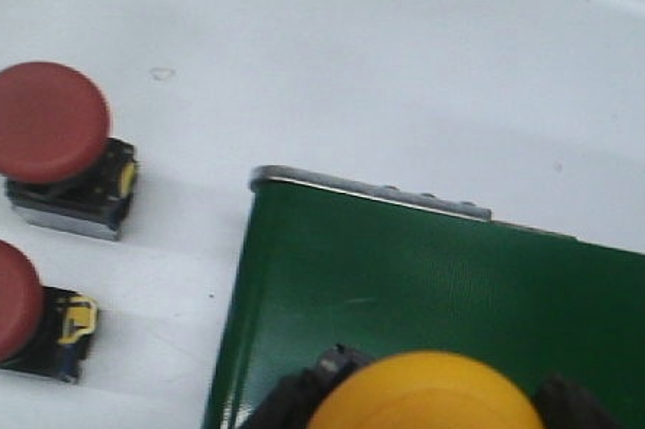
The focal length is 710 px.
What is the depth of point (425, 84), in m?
0.331
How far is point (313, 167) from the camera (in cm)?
30.8
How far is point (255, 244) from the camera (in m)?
0.226
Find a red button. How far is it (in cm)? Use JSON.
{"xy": [39, 115], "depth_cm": 21.3}
